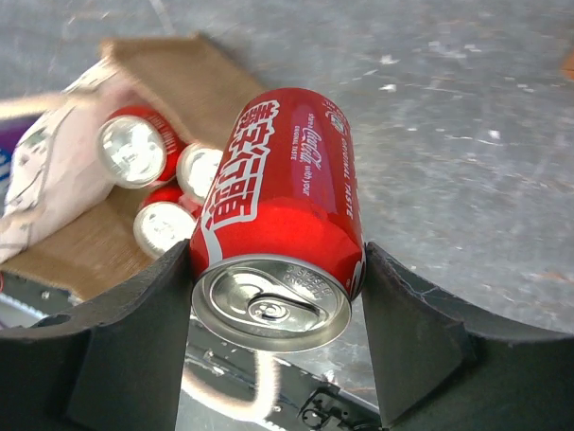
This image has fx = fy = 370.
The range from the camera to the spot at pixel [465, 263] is sixteen inches.
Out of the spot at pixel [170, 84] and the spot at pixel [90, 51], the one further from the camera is the spot at pixel [90, 51].
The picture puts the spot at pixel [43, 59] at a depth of fourteen inches.
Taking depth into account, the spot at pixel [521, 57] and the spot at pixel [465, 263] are eight inches apart.
